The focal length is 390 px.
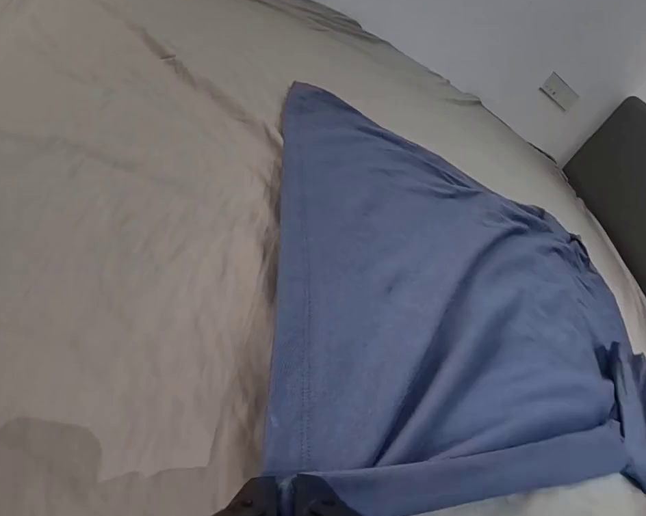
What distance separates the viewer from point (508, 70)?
1.291 m

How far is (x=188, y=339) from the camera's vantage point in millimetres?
187

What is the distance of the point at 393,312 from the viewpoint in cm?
25.3

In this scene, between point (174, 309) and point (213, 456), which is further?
point (174, 309)

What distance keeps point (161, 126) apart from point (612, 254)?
1320mm

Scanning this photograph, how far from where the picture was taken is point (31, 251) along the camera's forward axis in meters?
0.172

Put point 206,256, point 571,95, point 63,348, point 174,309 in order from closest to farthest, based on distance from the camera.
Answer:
1. point 63,348
2. point 174,309
3. point 206,256
4. point 571,95

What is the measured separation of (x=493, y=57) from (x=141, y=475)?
1.578m

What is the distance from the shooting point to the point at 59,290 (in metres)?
0.168

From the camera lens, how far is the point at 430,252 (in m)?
0.320

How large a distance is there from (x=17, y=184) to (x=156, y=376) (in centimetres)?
15.7

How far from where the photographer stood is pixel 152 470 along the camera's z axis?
136 mm

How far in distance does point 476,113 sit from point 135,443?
127.0 cm

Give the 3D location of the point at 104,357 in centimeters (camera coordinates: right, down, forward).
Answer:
(-10.2, 4.4, 15.9)

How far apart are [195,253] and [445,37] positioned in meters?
1.376

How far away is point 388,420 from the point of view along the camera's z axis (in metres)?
0.192

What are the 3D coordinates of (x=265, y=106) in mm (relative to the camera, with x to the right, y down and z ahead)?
(-60, -167, 406)

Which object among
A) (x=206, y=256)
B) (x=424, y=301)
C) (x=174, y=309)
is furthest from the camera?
(x=424, y=301)

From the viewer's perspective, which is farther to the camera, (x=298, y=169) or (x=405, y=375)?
(x=298, y=169)

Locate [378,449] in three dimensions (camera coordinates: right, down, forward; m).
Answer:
(0.029, 0.095, 0.178)

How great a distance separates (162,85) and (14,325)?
28.7 centimetres

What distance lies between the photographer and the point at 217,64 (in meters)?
0.436
